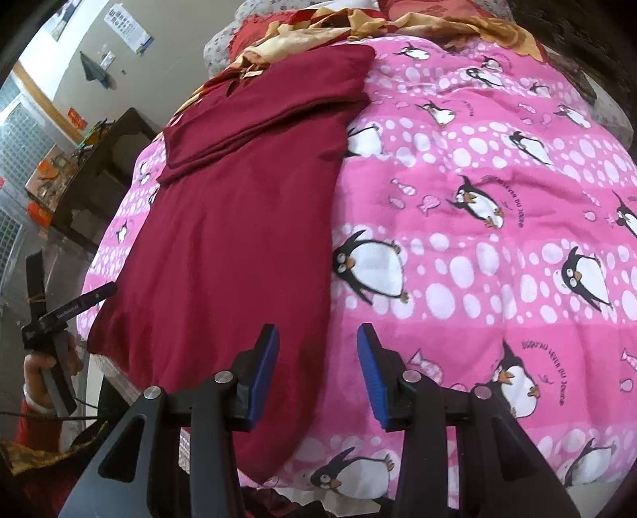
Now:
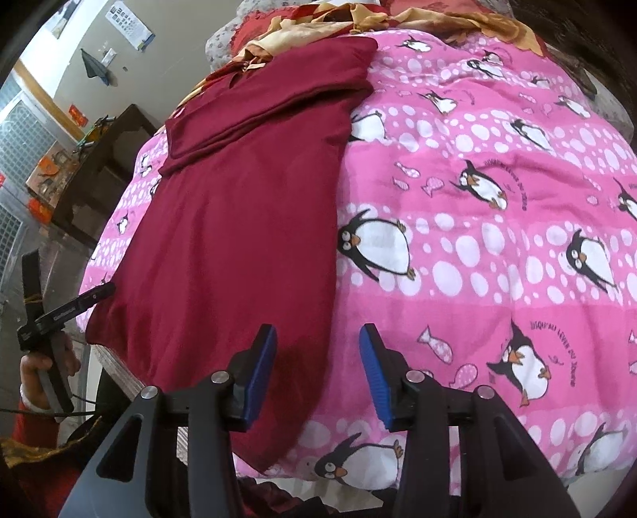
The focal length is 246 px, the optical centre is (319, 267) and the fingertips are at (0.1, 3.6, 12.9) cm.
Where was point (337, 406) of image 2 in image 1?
[332, 421]
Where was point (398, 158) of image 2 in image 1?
[394, 174]
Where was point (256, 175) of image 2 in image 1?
[253, 188]
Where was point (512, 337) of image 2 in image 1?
[503, 357]
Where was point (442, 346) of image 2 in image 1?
[433, 368]
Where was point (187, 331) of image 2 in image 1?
[188, 345]
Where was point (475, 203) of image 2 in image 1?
[471, 222]
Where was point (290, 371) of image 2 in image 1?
[287, 386]
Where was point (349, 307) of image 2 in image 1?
[343, 329]
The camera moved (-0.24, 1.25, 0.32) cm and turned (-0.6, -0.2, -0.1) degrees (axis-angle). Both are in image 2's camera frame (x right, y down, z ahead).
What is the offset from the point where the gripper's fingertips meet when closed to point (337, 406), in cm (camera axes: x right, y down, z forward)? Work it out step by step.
Match in image 1: (332, 421)
Lens distortion: too large to triangulate
Depth by eye ≈ 11.7 cm
Right of the camera ≈ 1.0 cm
Down from the camera ≈ 7.4 cm
Offset = (right, down, depth) − fingertips = (1.0, 7.4, 11.7) − (0.1, 3.6, 12.9) = (0.9, 3.8, -1.2) cm
Between the fingers? no
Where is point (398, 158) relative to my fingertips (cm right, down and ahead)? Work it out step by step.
Match in image 1: (394, 174)
Lens distortion: too large to triangulate
Depth by eye ≈ 18.9 cm
Right of the camera ≈ 6.8 cm
Down from the camera ≈ -9.4 cm
Offset = (right, down, depth) − fingertips = (6.8, -9.4, 18.9) − (0.1, 3.6, 12.9) = (6.7, -13.0, 6.0) cm
Between the fingers? no
